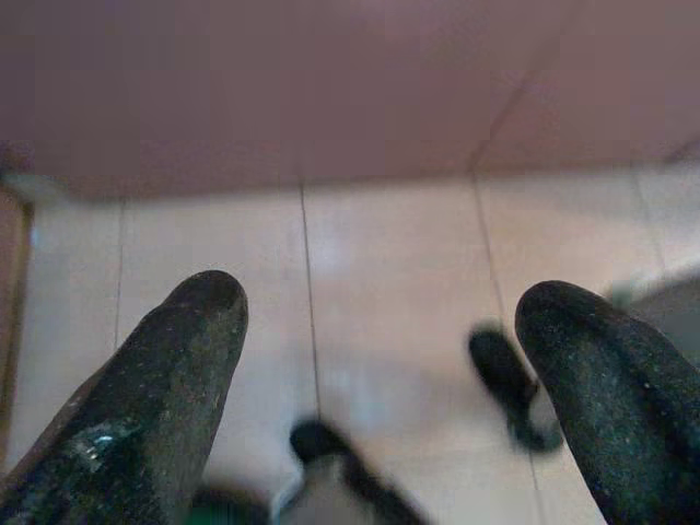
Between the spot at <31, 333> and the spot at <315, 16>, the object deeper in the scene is the spot at <31, 333>.
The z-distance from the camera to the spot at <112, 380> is 0.063 m.
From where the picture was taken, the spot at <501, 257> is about 0.721 m away.
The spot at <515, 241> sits 0.731 m from the camera.
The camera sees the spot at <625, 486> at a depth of 0.069 m.
